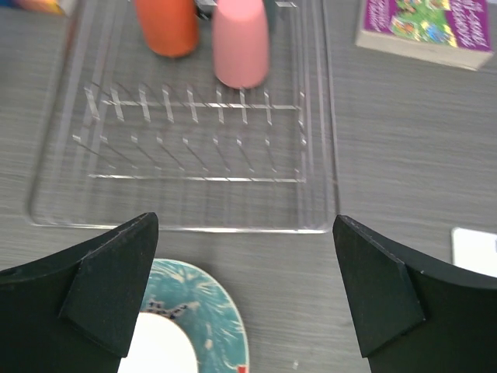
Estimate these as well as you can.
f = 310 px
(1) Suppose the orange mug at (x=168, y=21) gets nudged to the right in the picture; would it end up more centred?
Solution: Yes.
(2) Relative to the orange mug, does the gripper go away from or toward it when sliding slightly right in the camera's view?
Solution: Away from.
